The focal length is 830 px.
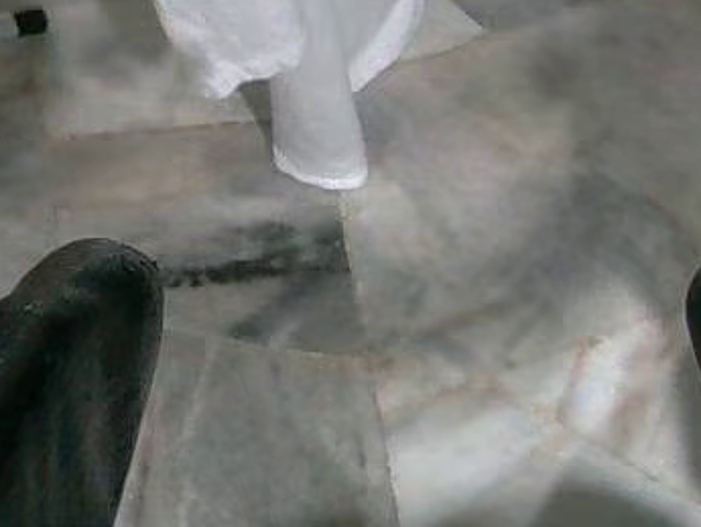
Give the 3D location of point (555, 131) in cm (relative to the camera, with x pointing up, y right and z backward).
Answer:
(12.5, 19.4, -76.6)

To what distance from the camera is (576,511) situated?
677mm

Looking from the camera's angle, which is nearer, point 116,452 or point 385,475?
point 116,452

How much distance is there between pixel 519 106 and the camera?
77.3 cm

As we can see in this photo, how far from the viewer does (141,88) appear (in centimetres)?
81.0

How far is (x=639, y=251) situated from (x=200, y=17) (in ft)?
1.539

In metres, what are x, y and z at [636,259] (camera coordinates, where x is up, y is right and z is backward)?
(0.004, 0.257, -0.728)

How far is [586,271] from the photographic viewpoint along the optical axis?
727 millimetres

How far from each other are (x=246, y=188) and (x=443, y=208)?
184mm

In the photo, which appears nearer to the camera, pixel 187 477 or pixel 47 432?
pixel 47 432

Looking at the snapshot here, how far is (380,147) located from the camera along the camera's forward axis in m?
0.770

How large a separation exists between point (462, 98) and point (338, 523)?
402mm

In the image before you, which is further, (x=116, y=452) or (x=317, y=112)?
(x=317, y=112)

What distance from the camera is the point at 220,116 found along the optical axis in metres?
0.790

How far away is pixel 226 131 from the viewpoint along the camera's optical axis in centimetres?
78.6

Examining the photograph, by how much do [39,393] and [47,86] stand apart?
827 millimetres

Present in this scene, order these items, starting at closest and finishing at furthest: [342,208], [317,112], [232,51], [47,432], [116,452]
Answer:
1. [47,432]
2. [116,452]
3. [232,51]
4. [317,112]
5. [342,208]

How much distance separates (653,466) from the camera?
681 millimetres

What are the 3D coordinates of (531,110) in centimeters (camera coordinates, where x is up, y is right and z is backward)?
(14.5, 17.3, -77.2)

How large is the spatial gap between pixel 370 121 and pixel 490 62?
0.132 metres

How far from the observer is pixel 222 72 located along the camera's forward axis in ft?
1.532

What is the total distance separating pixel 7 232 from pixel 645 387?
0.600 meters

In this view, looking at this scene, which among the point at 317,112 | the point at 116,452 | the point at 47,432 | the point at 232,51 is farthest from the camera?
the point at 317,112
